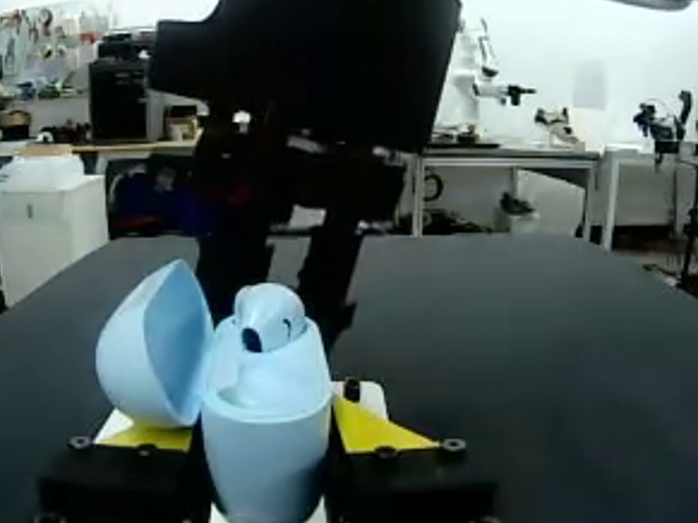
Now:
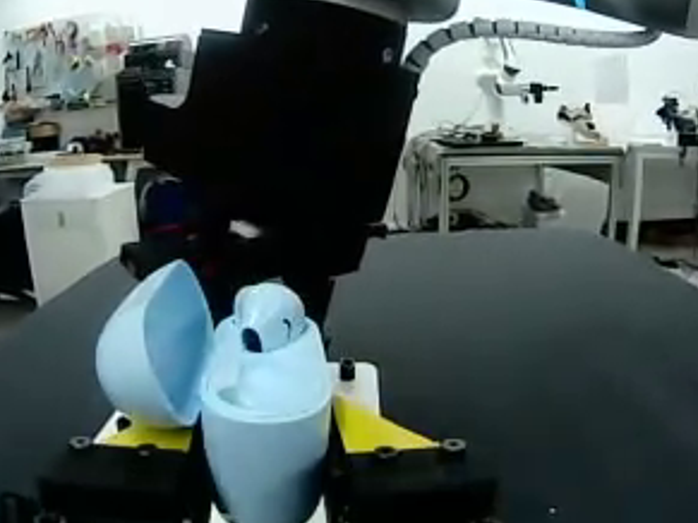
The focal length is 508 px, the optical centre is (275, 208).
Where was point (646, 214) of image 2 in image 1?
[620, 219]
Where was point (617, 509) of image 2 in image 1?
out of view
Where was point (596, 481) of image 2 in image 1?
[623, 509]
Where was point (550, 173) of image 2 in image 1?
[523, 177]
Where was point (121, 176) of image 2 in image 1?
[91, 167]
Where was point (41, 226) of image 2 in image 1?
[10, 217]
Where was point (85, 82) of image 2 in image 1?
[57, 71]
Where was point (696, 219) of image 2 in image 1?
[670, 226]
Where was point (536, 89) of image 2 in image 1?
[513, 92]
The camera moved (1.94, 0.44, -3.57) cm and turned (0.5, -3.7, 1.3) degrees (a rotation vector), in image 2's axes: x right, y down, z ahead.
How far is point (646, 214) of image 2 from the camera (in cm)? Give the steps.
Same point in image 1: (620, 219)
Lens distortion: too large to triangulate
Estimated depth ≈ 292.5 cm
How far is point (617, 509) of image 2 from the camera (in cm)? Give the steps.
Same point in image 1: out of view, so can't triangulate
Estimated depth ≈ 17.0 cm
